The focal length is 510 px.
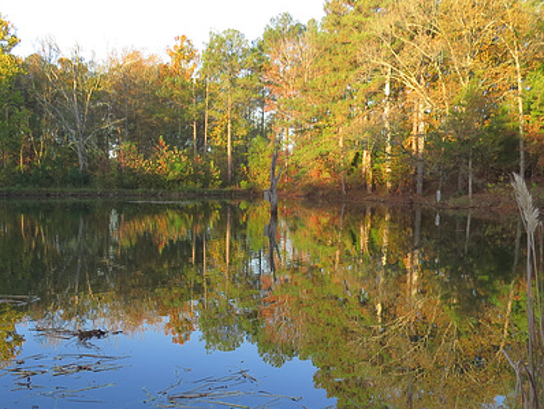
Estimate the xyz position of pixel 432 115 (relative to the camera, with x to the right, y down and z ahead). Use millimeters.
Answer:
(9477, -5220, 31899)

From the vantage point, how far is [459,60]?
2953 cm

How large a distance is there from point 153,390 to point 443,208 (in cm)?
2617

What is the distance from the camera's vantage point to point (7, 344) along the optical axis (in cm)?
524

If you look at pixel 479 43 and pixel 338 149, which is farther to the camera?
pixel 338 149

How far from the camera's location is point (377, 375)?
187 inches

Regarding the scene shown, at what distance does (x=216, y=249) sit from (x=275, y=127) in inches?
1275

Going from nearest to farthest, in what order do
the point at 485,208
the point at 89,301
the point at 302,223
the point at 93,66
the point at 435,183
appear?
1. the point at 89,301
2. the point at 302,223
3. the point at 485,208
4. the point at 435,183
5. the point at 93,66

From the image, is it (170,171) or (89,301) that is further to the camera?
(170,171)

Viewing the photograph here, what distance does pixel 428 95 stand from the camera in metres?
31.1

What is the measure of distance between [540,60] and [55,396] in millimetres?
31405

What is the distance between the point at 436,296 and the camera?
319 inches

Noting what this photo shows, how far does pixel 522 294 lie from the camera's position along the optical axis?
8.30 metres

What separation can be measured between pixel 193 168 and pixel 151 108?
7.21 metres

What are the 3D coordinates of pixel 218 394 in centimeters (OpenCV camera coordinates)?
(-47, 164, 425)

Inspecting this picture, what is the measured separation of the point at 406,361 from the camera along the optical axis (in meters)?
5.10

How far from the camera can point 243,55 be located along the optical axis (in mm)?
50128

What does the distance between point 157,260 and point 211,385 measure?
22.6ft

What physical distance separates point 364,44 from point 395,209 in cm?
1088

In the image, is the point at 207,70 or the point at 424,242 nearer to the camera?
the point at 424,242

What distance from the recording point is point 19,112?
1580 inches

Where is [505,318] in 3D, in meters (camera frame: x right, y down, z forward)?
(3.03, 1.50, 6.86)

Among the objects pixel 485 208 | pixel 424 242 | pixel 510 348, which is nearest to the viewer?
pixel 510 348
